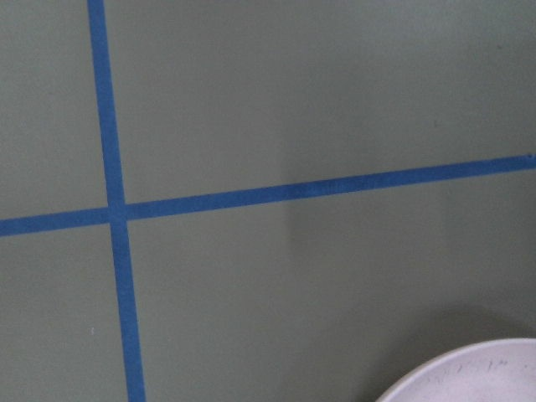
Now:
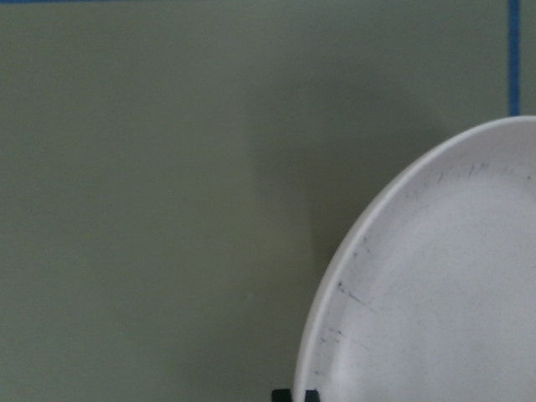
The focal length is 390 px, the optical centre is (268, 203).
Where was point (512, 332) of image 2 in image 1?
out of view
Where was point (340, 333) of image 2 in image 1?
out of view
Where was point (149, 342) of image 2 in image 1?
out of view
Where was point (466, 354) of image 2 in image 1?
out of view
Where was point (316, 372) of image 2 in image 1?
out of view
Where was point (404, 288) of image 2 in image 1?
out of view
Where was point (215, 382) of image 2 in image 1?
out of view
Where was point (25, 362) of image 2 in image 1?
out of view
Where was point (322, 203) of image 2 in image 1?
out of view
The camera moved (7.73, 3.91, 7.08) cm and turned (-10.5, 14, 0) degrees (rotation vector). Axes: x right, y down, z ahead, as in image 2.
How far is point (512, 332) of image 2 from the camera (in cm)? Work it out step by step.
In image 1: out of view, so can't triangulate
Estimated depth ≈ 19.1 cm
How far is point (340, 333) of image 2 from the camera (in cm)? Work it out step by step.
In image 1: out of view, so can't triangulate
Estimated depth ≈ 16.1 cm
